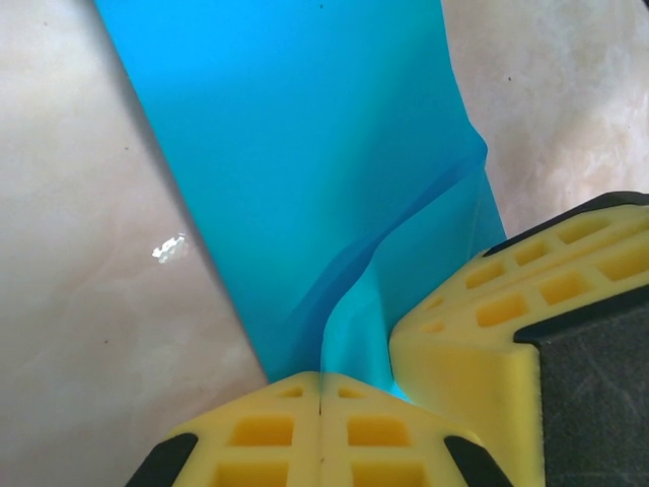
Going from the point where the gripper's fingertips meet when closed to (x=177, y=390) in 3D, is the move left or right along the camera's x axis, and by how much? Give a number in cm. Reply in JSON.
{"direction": "left", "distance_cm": 2.9}

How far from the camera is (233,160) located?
8.6cm

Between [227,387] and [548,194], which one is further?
[548,194]

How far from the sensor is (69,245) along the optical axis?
0.231ft

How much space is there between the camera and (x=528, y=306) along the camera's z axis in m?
0.07

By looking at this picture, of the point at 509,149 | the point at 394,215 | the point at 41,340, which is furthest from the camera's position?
the point at 509,149

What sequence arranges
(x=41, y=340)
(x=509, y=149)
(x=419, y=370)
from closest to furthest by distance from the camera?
(x=41, y=340)
(x=419, y=370)
(x=509, y=149)

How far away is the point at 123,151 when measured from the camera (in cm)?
7.5

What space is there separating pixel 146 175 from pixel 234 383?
47mm

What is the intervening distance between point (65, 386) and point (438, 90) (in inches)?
4.70

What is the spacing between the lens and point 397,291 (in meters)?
0.11

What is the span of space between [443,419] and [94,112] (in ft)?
0.27

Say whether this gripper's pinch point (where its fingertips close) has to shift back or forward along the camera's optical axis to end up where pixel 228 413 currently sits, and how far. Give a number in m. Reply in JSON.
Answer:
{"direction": "back", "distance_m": 0.023}

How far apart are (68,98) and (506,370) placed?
0.292 feet

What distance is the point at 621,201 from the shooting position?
0.09 m

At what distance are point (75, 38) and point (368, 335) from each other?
8.6cm

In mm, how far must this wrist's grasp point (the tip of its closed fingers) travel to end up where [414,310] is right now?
32

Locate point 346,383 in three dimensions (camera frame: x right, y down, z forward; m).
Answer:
(0.006, 0.029, 0.084)

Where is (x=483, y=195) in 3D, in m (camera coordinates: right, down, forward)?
(0.054, -0.017, 0.130)

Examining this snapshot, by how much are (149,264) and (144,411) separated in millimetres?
28

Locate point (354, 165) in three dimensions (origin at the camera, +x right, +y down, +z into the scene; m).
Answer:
(0.009, -0.021, 0.103)

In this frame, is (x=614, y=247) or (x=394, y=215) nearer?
(x=614, y=247)

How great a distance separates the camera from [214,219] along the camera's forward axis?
8.4cm

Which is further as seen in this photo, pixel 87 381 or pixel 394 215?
pixel 394 215

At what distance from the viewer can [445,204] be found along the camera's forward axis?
0.12 m

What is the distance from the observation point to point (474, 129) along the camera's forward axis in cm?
12.9

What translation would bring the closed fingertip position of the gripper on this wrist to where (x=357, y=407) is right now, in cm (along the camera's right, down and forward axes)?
(0.6, -0.5, -2.1)
